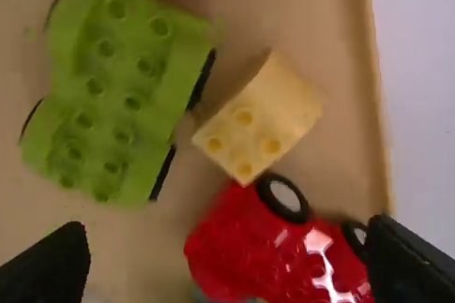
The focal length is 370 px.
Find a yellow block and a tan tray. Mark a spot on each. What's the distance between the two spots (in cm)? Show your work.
Yellow block: pixel (259, 119), depth: about 14.2 cm
Tan tray: pixel (371, 65), depth: about 15.0 cm
Offset across the image: about 5.2 cm
Depth offset = 15.0 - 14.2 = 0.8 cm
Straight-line distance = sqrt(offset across the image^2 + depth offset^2) = sqrt(5.2^2 + 0.8^2) = 5.3 cm
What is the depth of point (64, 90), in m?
0.140
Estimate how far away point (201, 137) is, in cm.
14.8
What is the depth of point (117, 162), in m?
0.150
